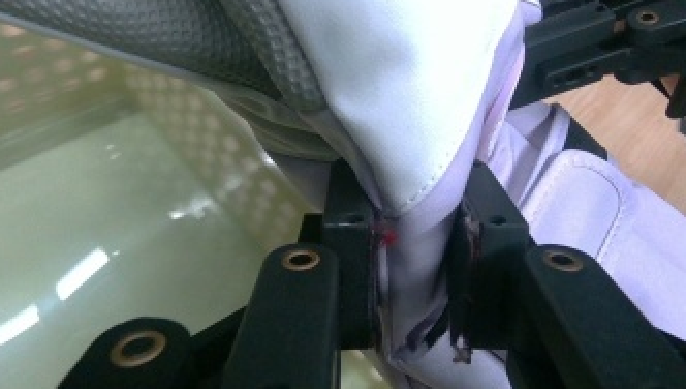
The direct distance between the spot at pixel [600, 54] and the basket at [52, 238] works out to 26.8 cm.
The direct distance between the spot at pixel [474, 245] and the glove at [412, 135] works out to 2.1 cm.
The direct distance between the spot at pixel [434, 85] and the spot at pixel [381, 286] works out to 4.1 cm.
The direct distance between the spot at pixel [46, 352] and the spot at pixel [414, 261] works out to 21.7 cm.
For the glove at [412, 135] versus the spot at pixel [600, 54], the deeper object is the spot at pixel [600, 54].
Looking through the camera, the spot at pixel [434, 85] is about 7.6 cm away.
